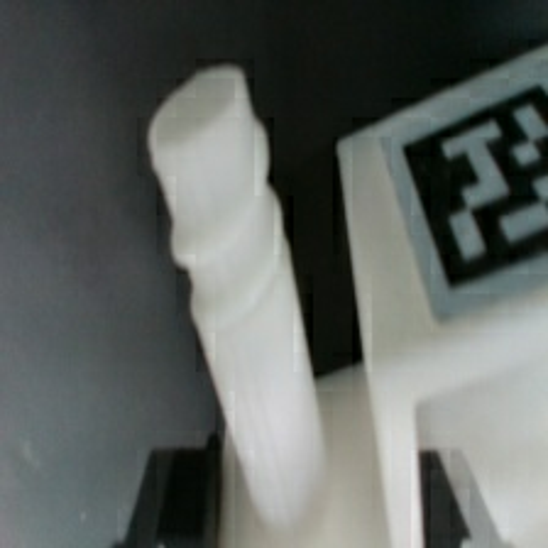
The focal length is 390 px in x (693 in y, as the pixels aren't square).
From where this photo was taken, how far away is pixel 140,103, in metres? 0.064
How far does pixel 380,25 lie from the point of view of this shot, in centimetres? 6.2
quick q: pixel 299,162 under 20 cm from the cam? Yes.
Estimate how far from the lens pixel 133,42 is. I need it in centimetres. 6.1
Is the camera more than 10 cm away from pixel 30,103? No.
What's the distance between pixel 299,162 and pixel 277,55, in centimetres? 1.2
